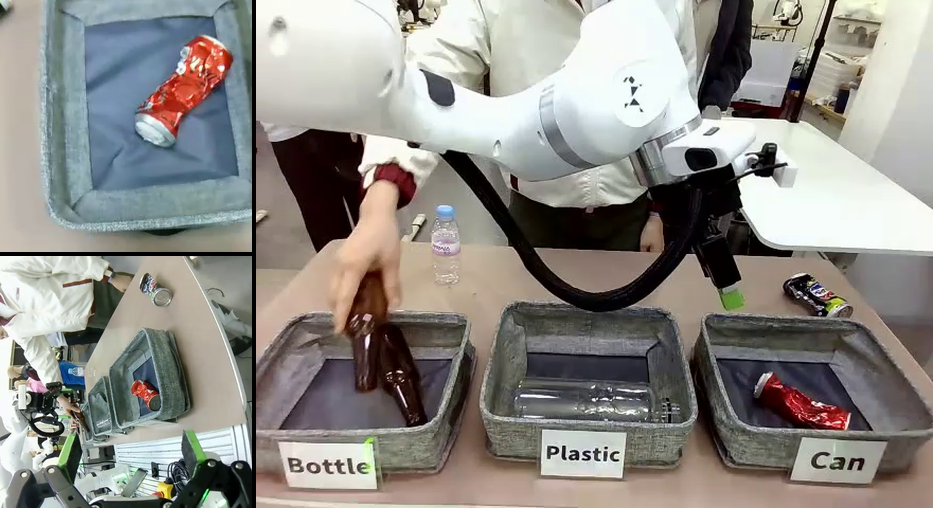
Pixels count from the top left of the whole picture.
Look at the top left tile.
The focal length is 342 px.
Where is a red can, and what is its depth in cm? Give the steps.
Pixel: (182, 90)
Edges: (145, 141), (219, 42)
Size in the image = √((219 − 145)² + (141 − 42)²) = 124 px
Actual size ≈ 13.2 cm
Depth = focal length × actual size ÷ size in the image = 342 × 13.2 ÷ 124 = 36.4 cm
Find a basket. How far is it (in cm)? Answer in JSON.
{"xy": [64, 112], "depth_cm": 36.9}
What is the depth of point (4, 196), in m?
0.37
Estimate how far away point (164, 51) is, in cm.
38.5
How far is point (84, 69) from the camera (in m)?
0.38
